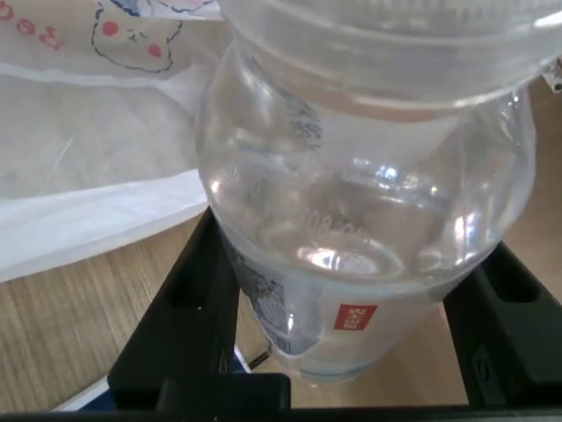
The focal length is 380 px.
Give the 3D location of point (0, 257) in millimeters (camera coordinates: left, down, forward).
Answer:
(143, 24, 200)

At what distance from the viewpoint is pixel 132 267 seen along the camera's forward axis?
0.24 metres

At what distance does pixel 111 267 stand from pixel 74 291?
0.03 metres

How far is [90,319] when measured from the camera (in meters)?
0.21

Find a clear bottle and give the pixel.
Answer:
(370, 211)

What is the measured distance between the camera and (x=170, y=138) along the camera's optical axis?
296 millimetres

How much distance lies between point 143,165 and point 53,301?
0.11 m

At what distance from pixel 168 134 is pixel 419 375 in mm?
325

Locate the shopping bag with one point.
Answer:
[43,164]

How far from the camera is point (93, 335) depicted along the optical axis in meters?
0.21

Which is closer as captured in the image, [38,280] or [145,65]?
[38,280]

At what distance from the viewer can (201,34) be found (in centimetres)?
34.2

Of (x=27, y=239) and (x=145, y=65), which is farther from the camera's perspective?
(x=145, y=65)

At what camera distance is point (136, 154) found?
0.28m

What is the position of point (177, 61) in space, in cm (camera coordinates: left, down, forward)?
(8.8, -12.7, 32.8)

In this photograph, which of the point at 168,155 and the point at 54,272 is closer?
the point at 54,272

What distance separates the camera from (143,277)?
24.5 centimetres

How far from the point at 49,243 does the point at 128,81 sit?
141mm

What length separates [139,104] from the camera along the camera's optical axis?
293 mm
